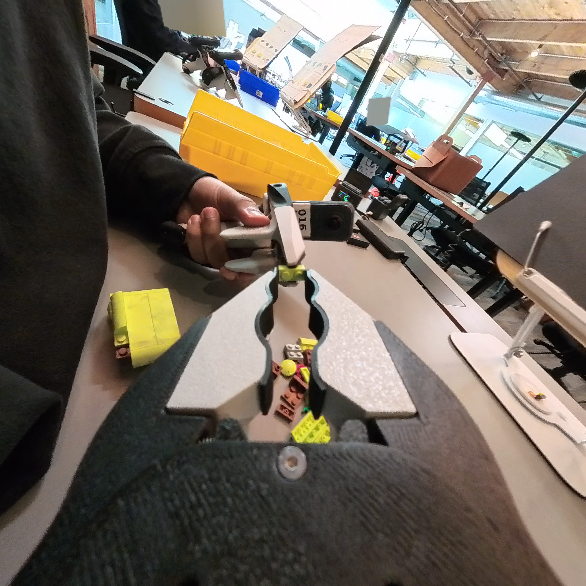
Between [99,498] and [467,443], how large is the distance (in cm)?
7.9

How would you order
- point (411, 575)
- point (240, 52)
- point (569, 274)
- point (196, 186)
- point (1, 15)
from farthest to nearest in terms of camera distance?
point (240, 52), point (569, 274), point (196, 186), point (1, 15), point (411, 575)

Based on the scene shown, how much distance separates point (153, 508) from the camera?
0.044 meters

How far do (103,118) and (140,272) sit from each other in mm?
178

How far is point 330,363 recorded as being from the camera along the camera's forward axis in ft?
0.250

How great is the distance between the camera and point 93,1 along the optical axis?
119.4 cm

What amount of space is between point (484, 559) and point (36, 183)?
0.250 m

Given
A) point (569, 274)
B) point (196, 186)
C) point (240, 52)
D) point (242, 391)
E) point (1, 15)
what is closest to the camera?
point (242, 391)

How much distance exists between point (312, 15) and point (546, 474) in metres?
6.696

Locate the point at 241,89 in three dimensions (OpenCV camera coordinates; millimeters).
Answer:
(-346, -1375, 1664)

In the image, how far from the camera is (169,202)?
26.5 centimetres

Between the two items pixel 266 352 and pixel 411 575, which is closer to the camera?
pixel 411 575

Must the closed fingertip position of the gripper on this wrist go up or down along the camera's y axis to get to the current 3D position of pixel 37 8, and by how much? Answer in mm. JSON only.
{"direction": "up", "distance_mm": 161}

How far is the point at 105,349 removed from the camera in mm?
182

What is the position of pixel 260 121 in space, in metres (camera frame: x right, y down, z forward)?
(-0.075, -0.394, 0.564)

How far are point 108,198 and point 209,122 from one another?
0.205 metres

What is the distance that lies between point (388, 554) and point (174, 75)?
1.340 m

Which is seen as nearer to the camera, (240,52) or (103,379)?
(103,379)

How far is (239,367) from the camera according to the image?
75 mm

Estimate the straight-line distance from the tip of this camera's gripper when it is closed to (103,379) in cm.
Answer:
15.0

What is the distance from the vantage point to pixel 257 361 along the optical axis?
0.077m

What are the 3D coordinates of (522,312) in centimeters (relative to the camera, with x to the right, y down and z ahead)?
(287.2, 25.0, 307.5)

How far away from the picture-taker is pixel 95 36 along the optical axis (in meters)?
0.976

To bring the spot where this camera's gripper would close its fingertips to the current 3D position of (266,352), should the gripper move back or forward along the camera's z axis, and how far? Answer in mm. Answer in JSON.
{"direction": "back", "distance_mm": 73}

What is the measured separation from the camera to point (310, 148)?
62.4cm

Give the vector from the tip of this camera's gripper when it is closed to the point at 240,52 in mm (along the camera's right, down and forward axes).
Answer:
(-205, -922, 804)

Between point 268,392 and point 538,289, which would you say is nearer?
point 268,392
